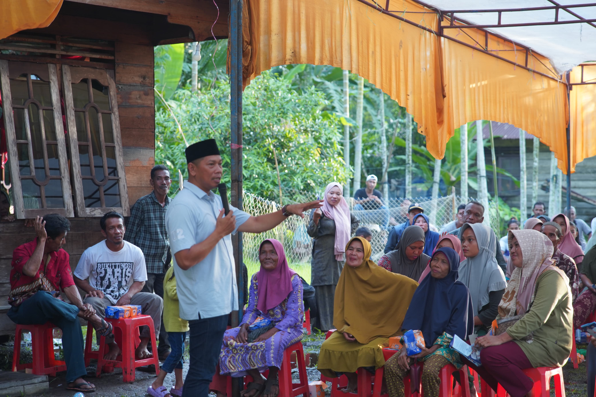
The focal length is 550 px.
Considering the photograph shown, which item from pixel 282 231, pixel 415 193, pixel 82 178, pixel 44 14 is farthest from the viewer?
pixel 415 193

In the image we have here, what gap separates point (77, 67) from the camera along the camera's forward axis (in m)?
5.75

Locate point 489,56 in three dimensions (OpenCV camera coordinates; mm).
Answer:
(2420, -1801, 6988)

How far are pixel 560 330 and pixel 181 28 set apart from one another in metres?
4.67

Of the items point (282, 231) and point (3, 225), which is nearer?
point (3, 225)

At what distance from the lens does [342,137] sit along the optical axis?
45.9 ft

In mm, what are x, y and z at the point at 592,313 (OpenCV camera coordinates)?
(2762, 1082, 5184)

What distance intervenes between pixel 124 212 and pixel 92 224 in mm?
412

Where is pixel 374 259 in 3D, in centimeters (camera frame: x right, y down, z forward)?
(145, 116, 1049)

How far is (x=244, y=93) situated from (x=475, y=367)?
934cm

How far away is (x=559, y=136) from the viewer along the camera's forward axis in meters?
8.70

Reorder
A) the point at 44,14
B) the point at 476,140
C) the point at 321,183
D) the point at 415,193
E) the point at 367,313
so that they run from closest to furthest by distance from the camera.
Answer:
the point at 44,14, the point at 367,313, the point at 321,183, the point at 476,140, the point at 415,193

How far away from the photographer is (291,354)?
4.86 metres

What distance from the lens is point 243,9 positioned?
4.53 m

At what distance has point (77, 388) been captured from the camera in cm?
458

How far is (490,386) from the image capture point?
13.2ft

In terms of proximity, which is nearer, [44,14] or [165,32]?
[44,14]

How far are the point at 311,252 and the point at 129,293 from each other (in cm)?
380

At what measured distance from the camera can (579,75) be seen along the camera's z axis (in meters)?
8.84

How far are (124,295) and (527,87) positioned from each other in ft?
19.8

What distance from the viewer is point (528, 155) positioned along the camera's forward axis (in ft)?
64.4

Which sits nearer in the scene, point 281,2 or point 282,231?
point 281,2

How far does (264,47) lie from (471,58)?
3.18 m
